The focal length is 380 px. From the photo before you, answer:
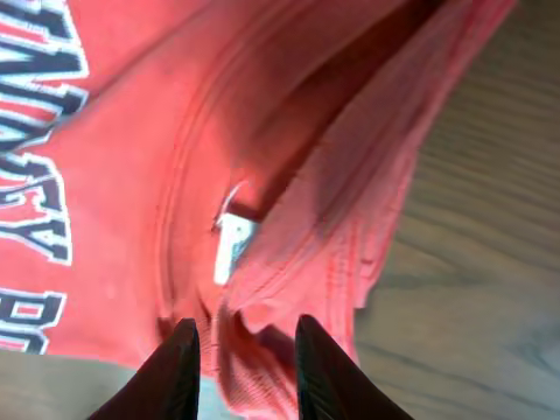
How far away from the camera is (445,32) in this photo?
0.147 meters

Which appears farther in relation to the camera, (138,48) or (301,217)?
(301,217)

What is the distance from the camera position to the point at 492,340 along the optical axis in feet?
0.706

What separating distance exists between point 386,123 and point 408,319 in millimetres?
109

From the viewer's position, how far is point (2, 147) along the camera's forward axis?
15.4 cm

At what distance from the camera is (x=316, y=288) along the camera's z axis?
0.183m

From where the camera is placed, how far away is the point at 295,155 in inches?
6.29

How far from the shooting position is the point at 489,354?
21.9cm

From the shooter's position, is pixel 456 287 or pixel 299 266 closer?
pixel 299 266

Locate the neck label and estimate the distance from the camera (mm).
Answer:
[229, 247], 170 mm

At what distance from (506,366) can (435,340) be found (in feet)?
0.152

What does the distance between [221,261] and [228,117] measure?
0.065 meters

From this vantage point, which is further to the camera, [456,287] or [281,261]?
[456,287]

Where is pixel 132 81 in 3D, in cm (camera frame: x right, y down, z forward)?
(-5.9, -5.2, 14.6)

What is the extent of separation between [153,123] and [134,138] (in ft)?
0.036

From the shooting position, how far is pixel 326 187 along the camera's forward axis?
16.3 cm

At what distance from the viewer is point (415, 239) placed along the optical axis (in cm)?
18.9

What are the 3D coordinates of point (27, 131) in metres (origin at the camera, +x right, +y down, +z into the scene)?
(-0.108, -0.034, 0.151)
